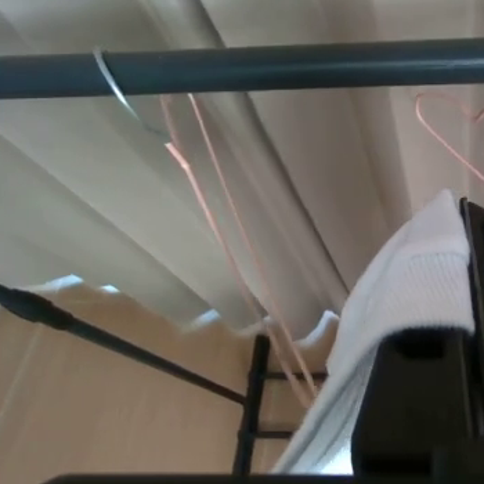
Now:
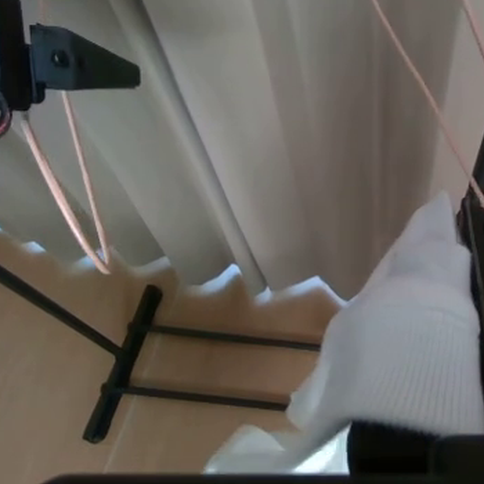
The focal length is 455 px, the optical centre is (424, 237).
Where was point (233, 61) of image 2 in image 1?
[336, 159]
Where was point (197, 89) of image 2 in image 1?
[307, 188]
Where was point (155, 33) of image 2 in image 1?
[271, 152]
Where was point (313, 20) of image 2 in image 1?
[413, 122]
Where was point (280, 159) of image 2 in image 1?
[375, 224]
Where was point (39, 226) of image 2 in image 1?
[161, 298]
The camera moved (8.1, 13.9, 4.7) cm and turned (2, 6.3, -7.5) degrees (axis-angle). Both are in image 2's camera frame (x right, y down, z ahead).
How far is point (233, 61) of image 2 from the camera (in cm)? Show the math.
Same point in image 1: (336, 159)
Lens distortion: small
Corrected for the turn = (336, 159) rotated by (-2, -6.3, 7.5) degrees = (294, 159)
Disparity in y = 159 - 61 = 98 px
Pixels from centre = 159 - 237 = -78 px
Depth = (focal length * move down - pixels from centre * move ahead) / disparity = (455 * 13.9 - (-78) * 4.7) / 98 = (6324.5 - (-366.6)) / 98 = 6691.1 / 98 = 68.3 cm
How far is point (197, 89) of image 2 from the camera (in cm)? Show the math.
Same point in image 1: (307, 188)
Lens distortion: small
Corrected for the turn = (307, 188) rotated by (-2, -6.3, 7.5) degrees = (259, 184)
Disparity in y = 184 - 89 = 95 px
Pixels from centre = 184 - 237 = -53 px
Depth = (focal length * move down - pixels from centre * move ahead) / disparity = (455 * 13.9 - (-53) * 4.7) / 95 = (6324.5 - (-249.1)) / 95 = 6573.6 / 95 = 69.2 cm
